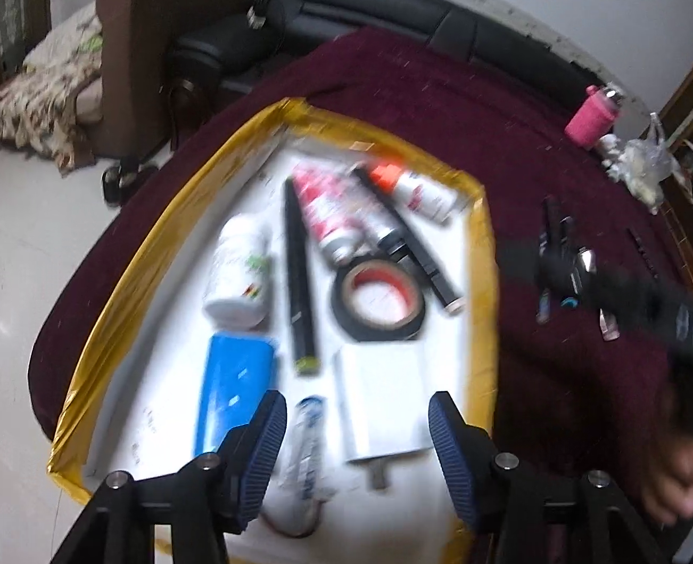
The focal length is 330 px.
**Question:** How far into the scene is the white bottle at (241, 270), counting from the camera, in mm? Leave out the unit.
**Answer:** 153

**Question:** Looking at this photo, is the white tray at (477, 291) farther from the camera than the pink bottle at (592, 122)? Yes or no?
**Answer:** No

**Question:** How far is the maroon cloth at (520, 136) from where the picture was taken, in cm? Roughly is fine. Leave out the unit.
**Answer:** 44

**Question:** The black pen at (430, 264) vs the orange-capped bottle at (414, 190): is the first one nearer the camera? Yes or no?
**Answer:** Yes

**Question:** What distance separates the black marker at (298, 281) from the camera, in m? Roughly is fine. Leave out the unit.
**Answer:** 0.18

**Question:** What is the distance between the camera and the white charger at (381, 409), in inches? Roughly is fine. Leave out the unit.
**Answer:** 5

